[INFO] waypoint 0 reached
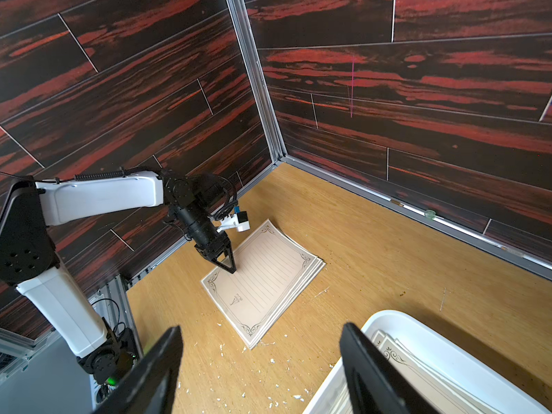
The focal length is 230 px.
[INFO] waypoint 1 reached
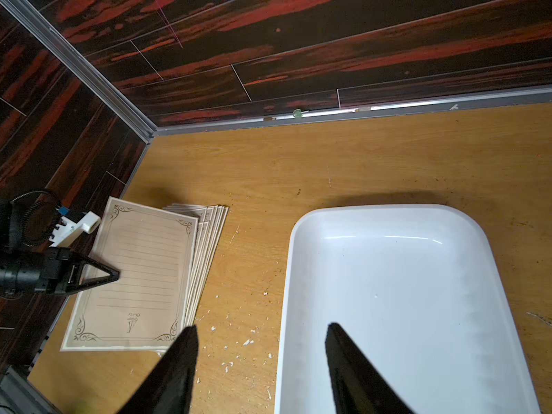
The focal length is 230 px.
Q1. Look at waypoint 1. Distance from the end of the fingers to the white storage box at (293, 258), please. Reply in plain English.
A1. The white storage box at (293, 258) lies roughly 281 millimetres from the fingertips.

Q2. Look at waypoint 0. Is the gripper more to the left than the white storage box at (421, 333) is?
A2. yes

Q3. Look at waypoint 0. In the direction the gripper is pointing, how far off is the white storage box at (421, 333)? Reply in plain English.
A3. The gripper's remaining advance to be level with the white storage box at (421, 333) is 197 millimetres.

